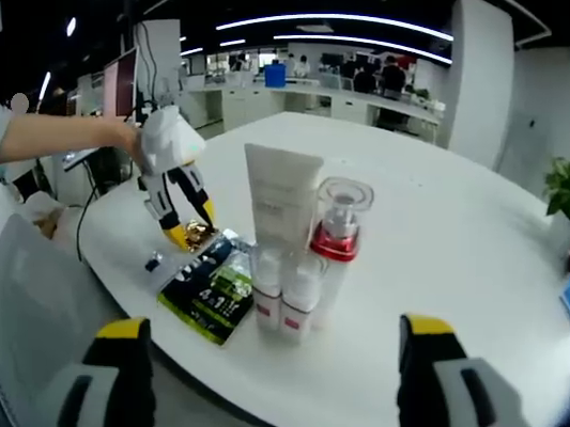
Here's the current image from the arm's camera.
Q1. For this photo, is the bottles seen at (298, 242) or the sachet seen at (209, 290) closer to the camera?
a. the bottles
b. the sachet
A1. a

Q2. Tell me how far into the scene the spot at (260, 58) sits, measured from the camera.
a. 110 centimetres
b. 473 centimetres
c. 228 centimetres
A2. b

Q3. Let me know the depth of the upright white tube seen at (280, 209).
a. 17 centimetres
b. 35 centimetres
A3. a

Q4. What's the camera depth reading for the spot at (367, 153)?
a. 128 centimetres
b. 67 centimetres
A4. b

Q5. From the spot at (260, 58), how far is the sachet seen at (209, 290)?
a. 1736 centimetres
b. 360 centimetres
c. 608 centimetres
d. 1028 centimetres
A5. c

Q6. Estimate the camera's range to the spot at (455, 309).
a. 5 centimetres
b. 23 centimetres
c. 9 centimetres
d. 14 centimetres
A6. b

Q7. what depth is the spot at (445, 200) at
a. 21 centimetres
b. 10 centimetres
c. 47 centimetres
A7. c

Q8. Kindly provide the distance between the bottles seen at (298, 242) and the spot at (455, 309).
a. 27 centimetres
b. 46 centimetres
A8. a

